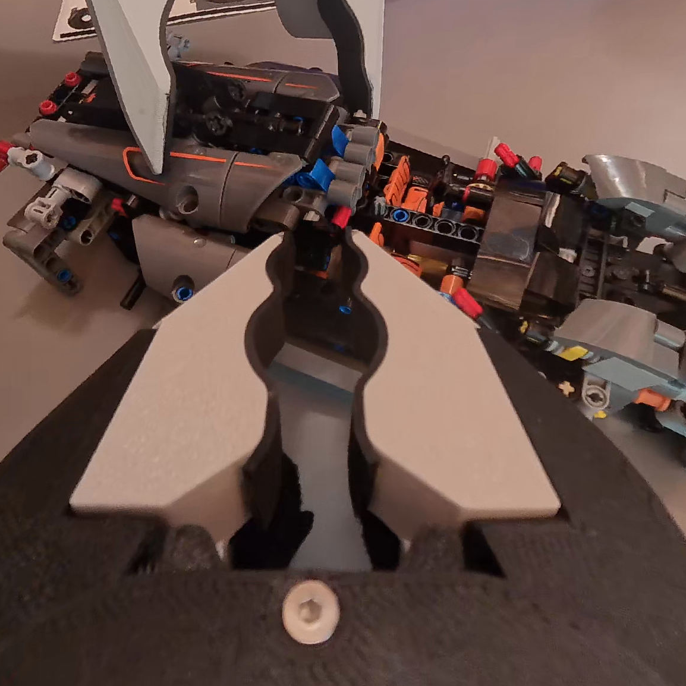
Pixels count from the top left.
the spot at x=403, y=290 z distance from camera (mm)	105
the spot at x=548, y=164 camera distance (mm)	219
the spot at x=567, y=58 depth value (mm)	246
deeper of the spot at x=120, y=522 and the spot at x=17, y=129	spot at x=17, y=129
more remote of the spot at x=66, y=266 and the spot at x=566, y=345	spot at x=66, y=266
